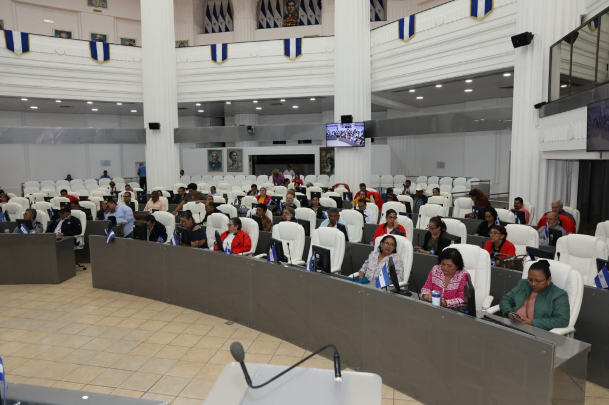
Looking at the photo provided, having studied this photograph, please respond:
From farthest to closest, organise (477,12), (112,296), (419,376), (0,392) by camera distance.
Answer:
(477,12) > (112,296) > (419,376) > (0,392)

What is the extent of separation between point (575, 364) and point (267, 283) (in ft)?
11.1

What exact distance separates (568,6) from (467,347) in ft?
28.7

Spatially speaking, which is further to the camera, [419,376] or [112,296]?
[112,296]

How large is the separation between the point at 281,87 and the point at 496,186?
10101 millimetres

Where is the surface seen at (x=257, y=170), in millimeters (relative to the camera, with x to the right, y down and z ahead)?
(-2397, -1643, 22844)

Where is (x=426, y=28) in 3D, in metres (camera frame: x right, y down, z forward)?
(3.70, -5.28, 13.62)

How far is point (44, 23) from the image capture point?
2214 cm

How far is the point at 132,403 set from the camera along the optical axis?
7.07 feet

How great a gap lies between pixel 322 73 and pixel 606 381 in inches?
552

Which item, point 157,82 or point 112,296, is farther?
point 157,82

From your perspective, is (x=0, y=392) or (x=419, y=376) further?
(x=419, y=376)

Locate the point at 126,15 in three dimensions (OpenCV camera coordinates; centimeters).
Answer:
(-957, -1008, 2420)

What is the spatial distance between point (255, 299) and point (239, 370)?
3.56 m

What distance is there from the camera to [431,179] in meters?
18.8

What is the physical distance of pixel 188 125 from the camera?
24.8 metres

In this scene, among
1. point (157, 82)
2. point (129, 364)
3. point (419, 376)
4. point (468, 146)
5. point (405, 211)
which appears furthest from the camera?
point (468, 146)

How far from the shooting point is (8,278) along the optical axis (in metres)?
8.06

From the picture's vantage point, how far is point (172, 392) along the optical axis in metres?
4.41

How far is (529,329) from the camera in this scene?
3410mm

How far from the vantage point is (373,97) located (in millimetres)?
16812

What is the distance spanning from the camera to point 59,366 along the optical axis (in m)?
5.00

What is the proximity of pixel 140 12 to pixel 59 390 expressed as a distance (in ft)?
86.9
